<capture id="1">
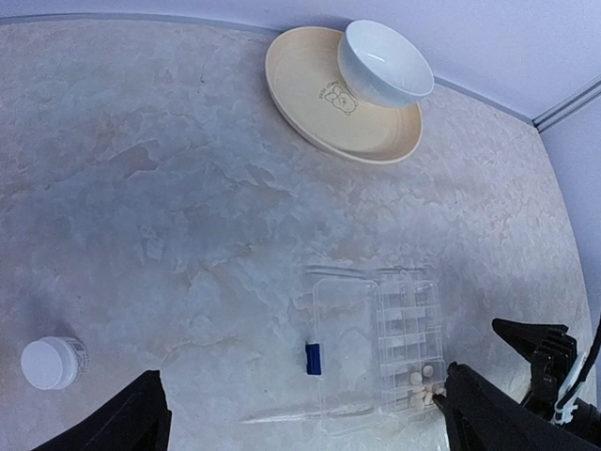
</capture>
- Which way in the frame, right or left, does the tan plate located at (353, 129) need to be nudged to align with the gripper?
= left
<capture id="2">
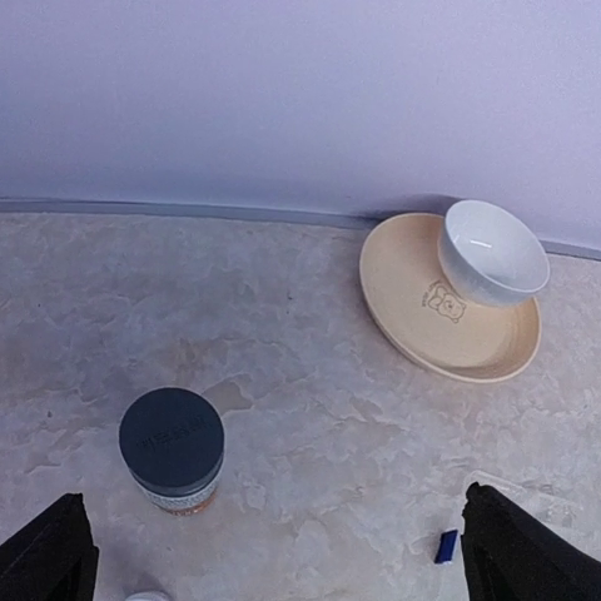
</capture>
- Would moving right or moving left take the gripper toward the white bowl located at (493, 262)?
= right
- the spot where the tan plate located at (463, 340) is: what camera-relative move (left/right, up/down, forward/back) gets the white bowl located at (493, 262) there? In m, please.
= 0.051 left; 0.078 down; 0.032 back
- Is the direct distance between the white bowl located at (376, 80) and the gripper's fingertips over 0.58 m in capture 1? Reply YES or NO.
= NO
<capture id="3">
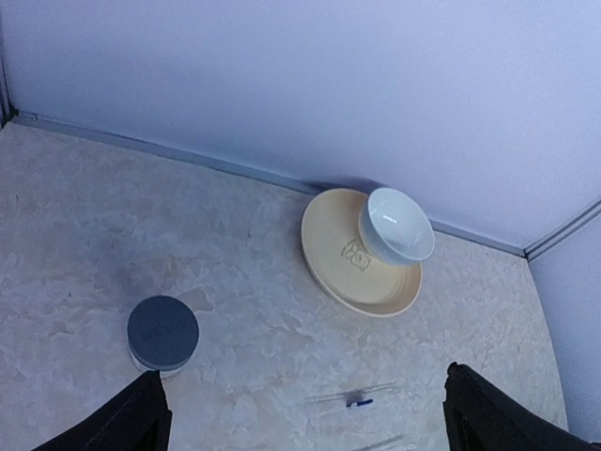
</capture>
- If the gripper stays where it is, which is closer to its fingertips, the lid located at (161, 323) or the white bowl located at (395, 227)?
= lid
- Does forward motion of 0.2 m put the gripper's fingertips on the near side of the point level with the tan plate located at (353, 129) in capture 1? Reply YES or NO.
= YES
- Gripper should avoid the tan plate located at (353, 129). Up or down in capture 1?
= down
